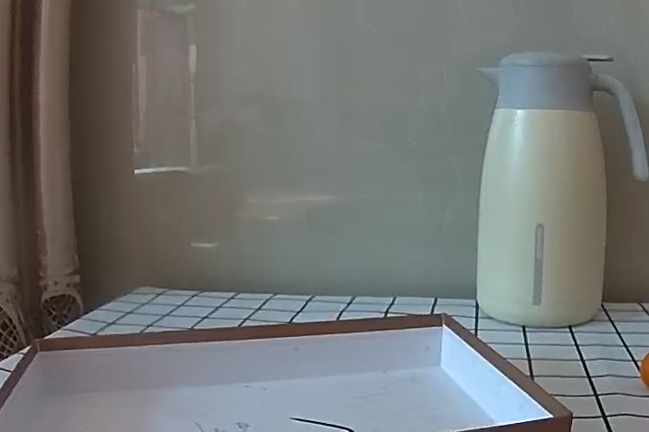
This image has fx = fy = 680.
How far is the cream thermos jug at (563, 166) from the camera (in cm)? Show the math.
Real span ≈ 27.4 cm
Edge pixels: (559, 325), (566, 54)
Span in pixels = √((566 - 559)² + (325 - 54)²) = 271 px
Depth = focal length · real span / span in pixels = 680 · 27.4 / 271 = 68.8 cm
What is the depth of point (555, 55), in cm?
63.3
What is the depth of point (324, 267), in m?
0.83
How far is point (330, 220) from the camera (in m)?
0.82
